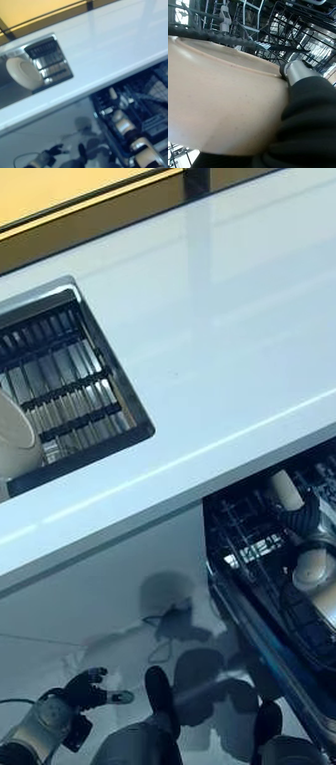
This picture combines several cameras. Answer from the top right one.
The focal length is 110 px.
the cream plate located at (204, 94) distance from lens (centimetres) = 6.7
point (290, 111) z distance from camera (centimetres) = 6.2
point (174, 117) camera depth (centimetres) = 6.2
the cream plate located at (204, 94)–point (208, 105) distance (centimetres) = 0.7
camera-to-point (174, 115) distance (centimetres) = 6.2
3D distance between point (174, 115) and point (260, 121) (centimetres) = 5.1
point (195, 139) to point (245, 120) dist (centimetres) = 3.1
